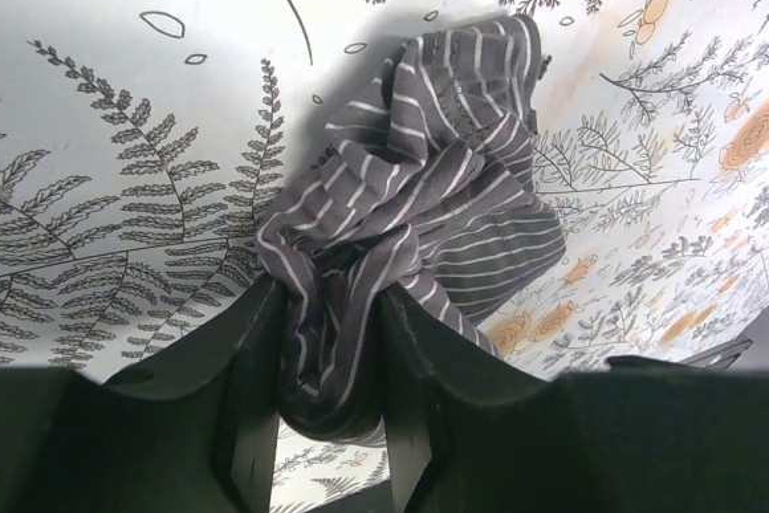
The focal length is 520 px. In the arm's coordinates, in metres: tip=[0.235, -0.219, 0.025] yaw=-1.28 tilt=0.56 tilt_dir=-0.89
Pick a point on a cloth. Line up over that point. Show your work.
Cloth: at (422, 203)
Going straight down, the gripper lands at: (329, 281)
Error right in the picture ≈ 0.020 m
Error up in the picture ≈ 0.028 m
Picture right, in the arm's axes = (cos(yaw), sin(yaw)) = (cos(-1.28), sin(-1.28)) = (0.287, -0.958)
Picture up, in the arm's axes = (-sin(yaw), cos(yaw)) = (0.958, 0.287)
Move = error right · picture right + error up · picture up = 0.020 · (0.287, -0.958) + 0.028 · (0.958, 0.287) = (0.033, -0.011) m
New position = tip + move = (0.235, -0.219) + (0.033, -0.011) = (0.268, -0.230) m
Distance to move = √(0.033² + (-0.011)²) = 0.035 m
Lined up before moving (within 0.02 m)? 0.035 ≥ 0.02, so no
